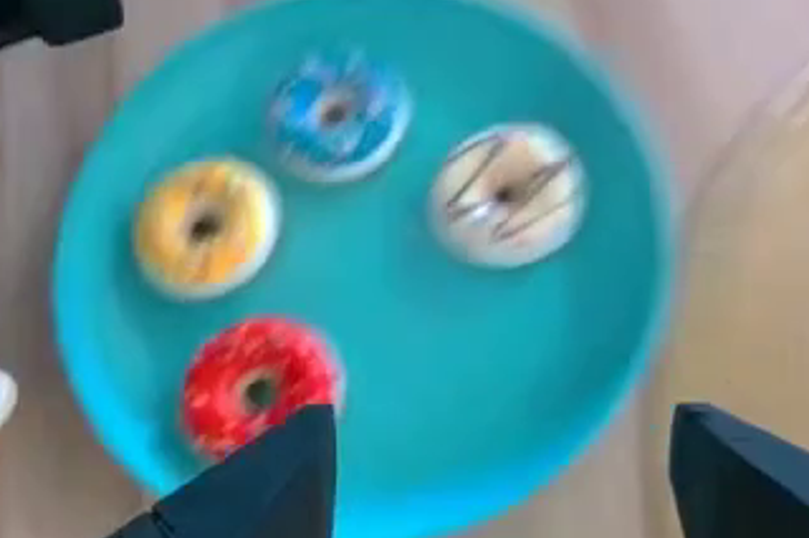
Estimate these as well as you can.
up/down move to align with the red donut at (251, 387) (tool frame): down: 5.6 cm
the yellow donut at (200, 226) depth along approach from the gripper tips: 17.5 cm
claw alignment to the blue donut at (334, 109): left: 5.0 cm and up: 2.2 cm
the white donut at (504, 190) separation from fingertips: 17.4 cm
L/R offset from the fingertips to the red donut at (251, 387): left: 7.1 cm
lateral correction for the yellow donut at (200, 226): left
